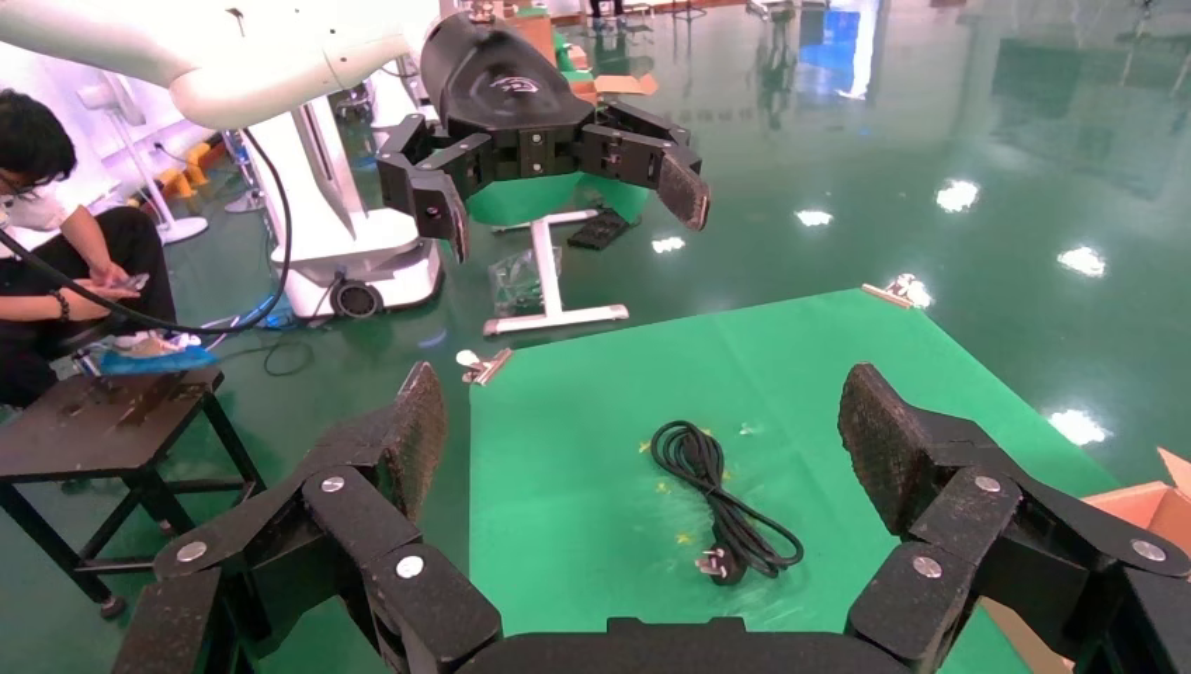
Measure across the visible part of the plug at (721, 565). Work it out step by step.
Real size ≈ 3.5 cm
Endpoints: (706, 550), (737, 582)
Apparent size = √((737 - 706)² + (582 - 550)²) = 45 px
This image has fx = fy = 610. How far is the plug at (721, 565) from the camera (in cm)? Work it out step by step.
Distance = focal length · real size / apparent size = 610 · 3.5 / 45 = 47.4 cm
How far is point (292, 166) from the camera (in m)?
2.130
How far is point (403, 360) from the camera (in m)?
2.235
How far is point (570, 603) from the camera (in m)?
0.504
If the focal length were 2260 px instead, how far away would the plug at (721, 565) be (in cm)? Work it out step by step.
Distance = focal length · real size / apparent size = 2260 · 3.5 / 45 = 175.8 cm
